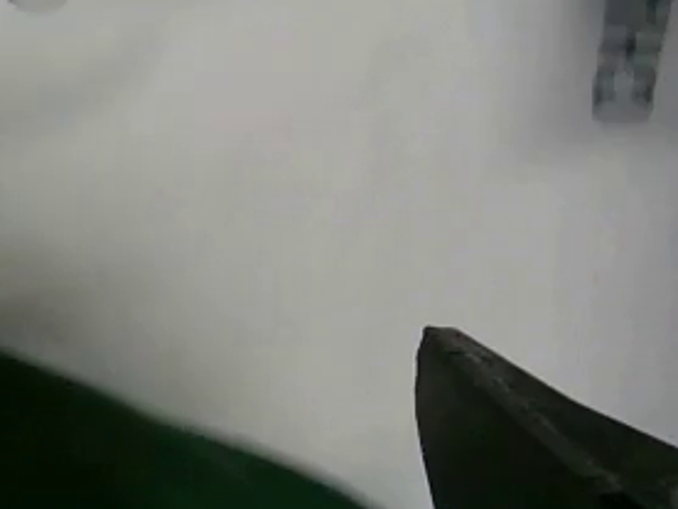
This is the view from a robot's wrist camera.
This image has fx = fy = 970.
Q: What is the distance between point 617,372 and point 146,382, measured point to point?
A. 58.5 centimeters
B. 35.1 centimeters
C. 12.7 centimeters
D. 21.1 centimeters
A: D
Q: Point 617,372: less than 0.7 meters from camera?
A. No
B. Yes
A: B
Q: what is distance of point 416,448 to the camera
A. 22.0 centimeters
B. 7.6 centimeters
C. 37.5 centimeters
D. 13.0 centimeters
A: C
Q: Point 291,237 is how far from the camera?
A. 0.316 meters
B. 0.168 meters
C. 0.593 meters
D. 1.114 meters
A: A
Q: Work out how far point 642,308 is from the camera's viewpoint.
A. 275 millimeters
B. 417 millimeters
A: B
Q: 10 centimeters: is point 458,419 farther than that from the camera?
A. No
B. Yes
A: B
